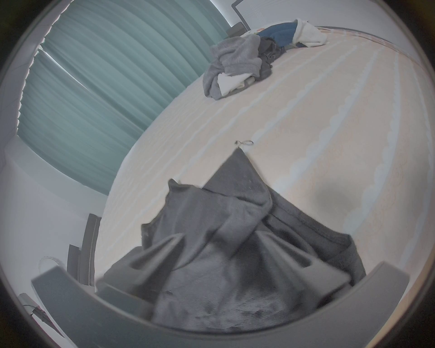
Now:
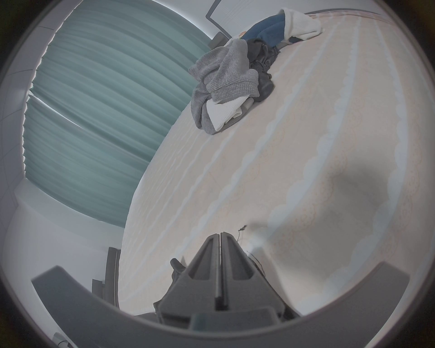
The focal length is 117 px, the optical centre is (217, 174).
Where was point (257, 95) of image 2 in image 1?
[258, 75]
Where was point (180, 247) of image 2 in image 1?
[177, 175]
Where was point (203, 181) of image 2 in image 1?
[206, 126]
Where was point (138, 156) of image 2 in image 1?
[135, 123]
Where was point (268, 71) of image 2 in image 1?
[271, 63]
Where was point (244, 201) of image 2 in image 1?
[236, 131]
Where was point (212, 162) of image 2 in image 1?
[215, 115]
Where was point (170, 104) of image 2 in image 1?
[176, 78]
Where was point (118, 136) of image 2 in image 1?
[119, 101]
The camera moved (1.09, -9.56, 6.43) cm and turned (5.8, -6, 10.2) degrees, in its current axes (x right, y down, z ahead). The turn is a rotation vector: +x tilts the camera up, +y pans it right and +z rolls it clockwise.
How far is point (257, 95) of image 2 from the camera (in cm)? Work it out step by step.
Match in image 1: (258, 75)
Lens distortion: too large to triangulate
Depth by eye ≈ 17.7 cm
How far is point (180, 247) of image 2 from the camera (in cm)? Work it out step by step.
Match in image 1: (177, 175)
Lens distortion: too large to triangulate
Depth by eye ≈ 18.7 cm
